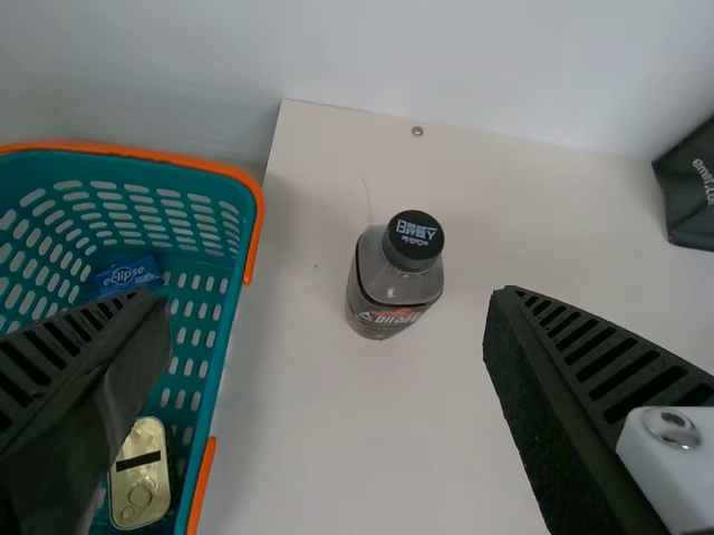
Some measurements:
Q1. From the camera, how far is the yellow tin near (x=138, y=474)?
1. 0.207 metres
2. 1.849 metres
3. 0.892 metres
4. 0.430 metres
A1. 4. 0.430 metres

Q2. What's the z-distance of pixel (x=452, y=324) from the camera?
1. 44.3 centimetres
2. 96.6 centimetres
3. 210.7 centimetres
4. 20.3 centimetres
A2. 1. 44.3 centimetres

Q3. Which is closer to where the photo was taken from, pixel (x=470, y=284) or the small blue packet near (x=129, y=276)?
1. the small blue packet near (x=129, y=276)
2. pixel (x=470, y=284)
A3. 2. pixel (x=470, y=284)

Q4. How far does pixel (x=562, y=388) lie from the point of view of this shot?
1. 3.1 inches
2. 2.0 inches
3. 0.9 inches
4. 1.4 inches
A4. 1. 3.1 inches

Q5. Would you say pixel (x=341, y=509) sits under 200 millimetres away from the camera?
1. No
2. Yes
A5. 1. No

